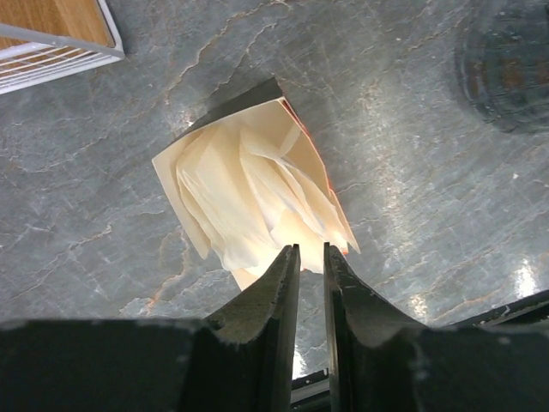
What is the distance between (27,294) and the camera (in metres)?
0.295

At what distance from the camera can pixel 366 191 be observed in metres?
0.283

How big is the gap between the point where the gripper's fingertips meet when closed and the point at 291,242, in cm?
2.5

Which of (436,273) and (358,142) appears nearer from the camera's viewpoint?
(358,142)

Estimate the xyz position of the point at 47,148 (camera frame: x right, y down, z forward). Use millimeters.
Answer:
(-150, -39, 262)

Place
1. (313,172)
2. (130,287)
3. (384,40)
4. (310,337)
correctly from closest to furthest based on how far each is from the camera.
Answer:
(313,172)
(384,40)
(130,287)
(310,337)

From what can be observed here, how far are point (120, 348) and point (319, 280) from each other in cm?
28.1

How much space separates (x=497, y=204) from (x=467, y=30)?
0.141 m

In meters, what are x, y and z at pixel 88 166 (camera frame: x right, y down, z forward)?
(-0.126, -0.027, 0.267)

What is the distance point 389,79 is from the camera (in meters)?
0.257

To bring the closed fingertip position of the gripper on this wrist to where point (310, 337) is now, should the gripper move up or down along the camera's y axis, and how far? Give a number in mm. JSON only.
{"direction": "down", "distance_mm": 97}

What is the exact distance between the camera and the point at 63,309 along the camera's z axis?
0.301m

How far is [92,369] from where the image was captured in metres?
0.032

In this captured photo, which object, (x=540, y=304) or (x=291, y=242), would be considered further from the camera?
(x=540, y=304)

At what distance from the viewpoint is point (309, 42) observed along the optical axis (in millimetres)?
247

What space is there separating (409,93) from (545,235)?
7.30 inches

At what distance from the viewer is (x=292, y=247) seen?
14.3 cm

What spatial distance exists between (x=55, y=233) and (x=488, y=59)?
0.319 meters

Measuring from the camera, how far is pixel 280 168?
0.506 ft

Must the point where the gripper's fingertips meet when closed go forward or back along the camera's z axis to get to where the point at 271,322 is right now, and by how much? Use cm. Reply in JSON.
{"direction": "back", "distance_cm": 7.3}

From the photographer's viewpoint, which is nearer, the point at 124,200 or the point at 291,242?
the point at 291,242

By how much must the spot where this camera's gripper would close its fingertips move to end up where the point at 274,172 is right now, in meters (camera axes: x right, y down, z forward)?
(-0.014, -0.033, 0.007)

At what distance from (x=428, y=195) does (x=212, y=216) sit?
196 millimetres

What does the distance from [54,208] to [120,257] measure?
0.056m

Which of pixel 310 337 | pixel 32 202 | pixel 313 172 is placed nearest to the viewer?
pixel 313 172

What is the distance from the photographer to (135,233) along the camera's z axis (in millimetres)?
284

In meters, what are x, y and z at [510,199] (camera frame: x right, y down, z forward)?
(0.199, -0.006, 0.291)
